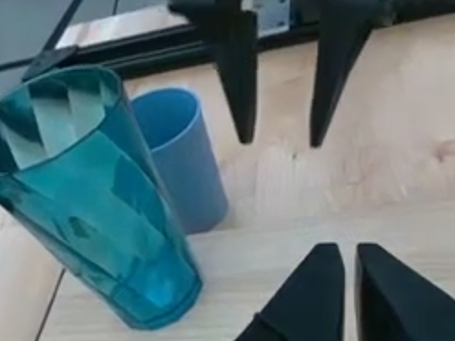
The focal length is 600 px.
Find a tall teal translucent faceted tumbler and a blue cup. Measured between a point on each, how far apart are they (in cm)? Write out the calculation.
Tall teal translucent faceted tumbler: at (66, 182), depth ~ 28.8 cm
Blue cup: at (169, 116), depth ~ 48.3 cm
Offset across the image ~ 5.1 cm
Depth offset = 48.3 - 28.8 = 19.5 cm
Straight-line distance = sqrt(offset across the image**2 + depth offset**2) = sqrt(5.1**2 + 19.5**2) = 20.2 cm
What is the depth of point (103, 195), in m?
0.31
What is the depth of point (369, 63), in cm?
62.3
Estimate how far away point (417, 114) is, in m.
0.55
